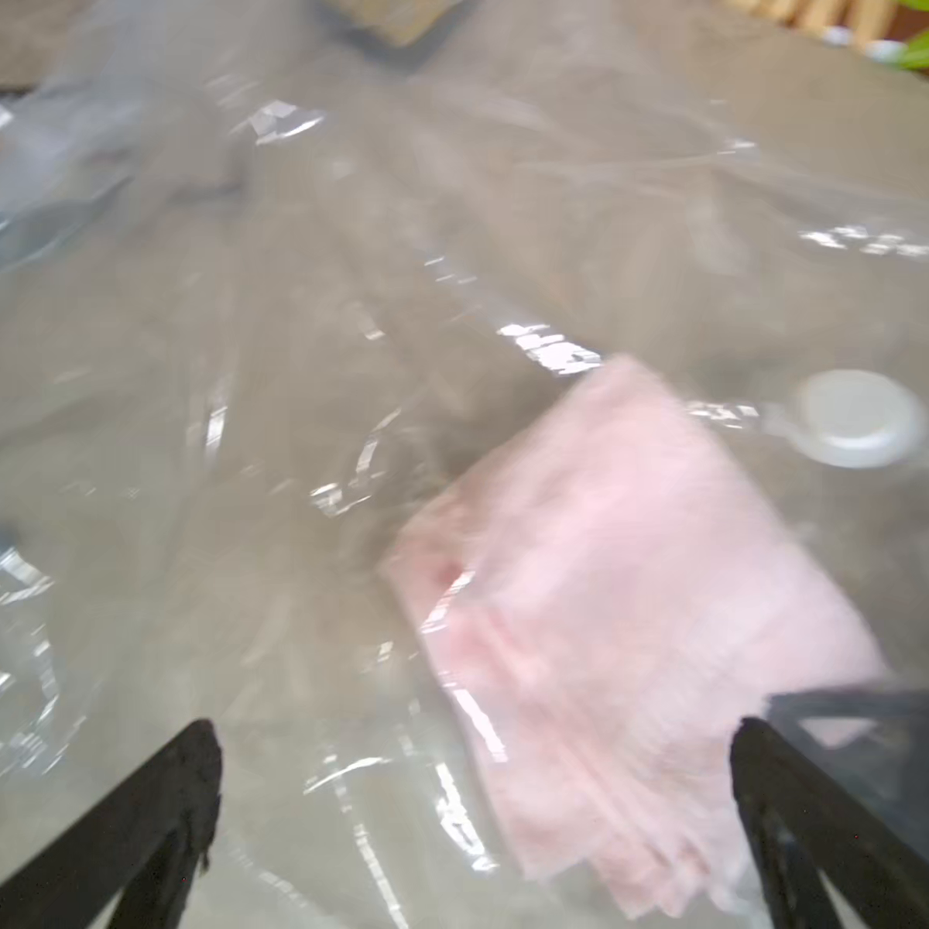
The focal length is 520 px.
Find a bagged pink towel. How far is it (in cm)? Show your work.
Location: (619, 601)
Opposite edges: (483, 779), (790, 534)
Size in the image = √((790 − 483)² + (779 − 534)²) = 393 px
True size ≈ 17.8 cm
Depth = focal length × true size ÷ size in the image = 520 × 17.8 ÷ 393 = 23.6 cm
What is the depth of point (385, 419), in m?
0.261
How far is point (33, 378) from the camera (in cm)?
23.3
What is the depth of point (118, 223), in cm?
25.9
